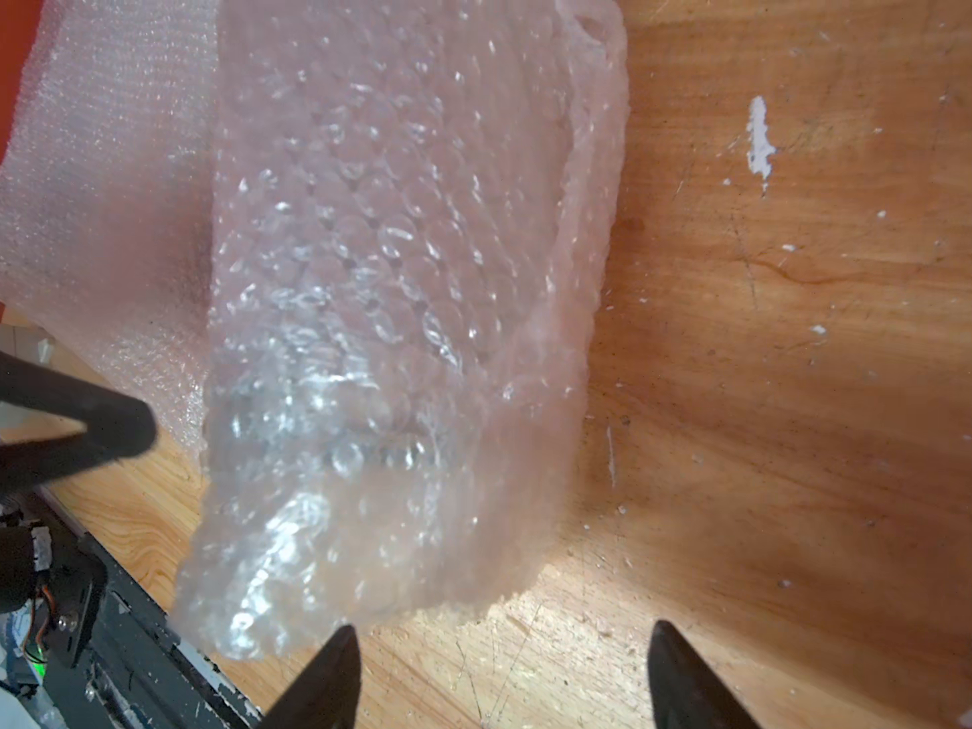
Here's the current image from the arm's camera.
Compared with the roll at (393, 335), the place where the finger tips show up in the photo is lower.
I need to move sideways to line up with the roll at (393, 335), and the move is 2.5 cm to the left.
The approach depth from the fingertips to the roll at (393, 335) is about 2.8 cm.
